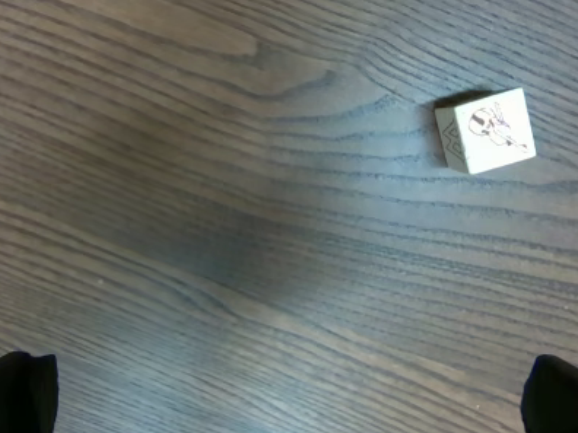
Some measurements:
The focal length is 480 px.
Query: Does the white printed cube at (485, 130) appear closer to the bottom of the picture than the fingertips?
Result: no
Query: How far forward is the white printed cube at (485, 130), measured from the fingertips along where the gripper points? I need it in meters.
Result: 0.127 m
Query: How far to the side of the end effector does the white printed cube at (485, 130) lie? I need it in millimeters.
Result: 92 mm to the right
